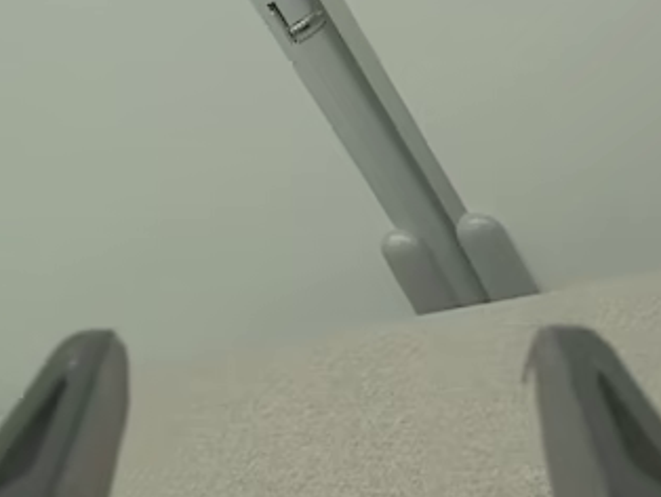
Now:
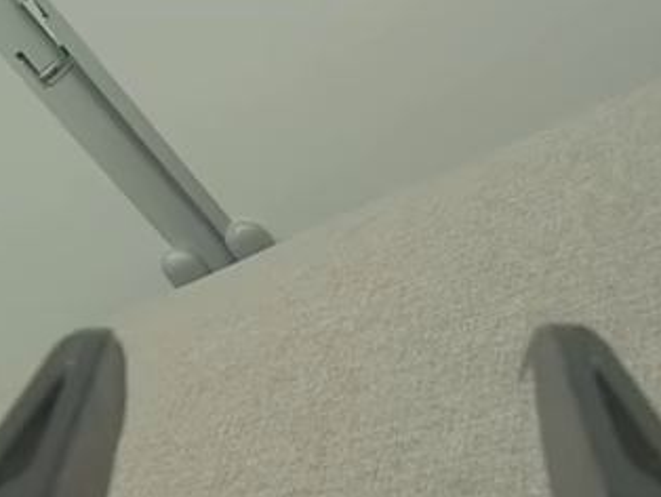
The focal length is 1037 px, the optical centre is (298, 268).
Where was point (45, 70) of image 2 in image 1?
[296, 24]
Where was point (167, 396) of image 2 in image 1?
[451, 490]
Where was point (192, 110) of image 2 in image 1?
[451, 90]
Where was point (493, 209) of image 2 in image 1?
out of view
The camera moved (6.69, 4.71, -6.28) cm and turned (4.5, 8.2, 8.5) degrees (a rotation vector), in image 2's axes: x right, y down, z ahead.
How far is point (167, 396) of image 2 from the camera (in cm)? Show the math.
Match in image 1: (451, 490)
Lens distortion: small
With the camera's turn undone = (451, 490) rotated by (-4.5, -8.2, -8.5) degrees = (341, 559)
Disparity in x = 341 - 167 = 174 px
Pixels from centre = 341 - 298 = 43 px
Depth = (focal length * move right - pixels from centre * move ahead) / disparity = (1037 * 6.69 - 43 * (-6.28)) / 174 = (6937.53 - (-270.04)) / 174 = 7207.57 / 174 = 41.4 cm
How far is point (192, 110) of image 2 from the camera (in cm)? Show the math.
Match in image 1: (451, 90)
Lens distortion: small
With the camera's turn undone = (451, 90) rotated by (-4.5, -8.2, -8.5) degrees = (280, 165)
Disparity in x = 280 - 192 = 88 px
Pixels from centre = 280 - 298 = -18 px
Depth = (focal length * move right - pixels from centre * move ahead) / disparity = (1037 * 6.69 - (-18) * (-6.28)) / 88 = (6937.53 - 113.04) / 88 = 6824.49 / 88 = 77.6 cm
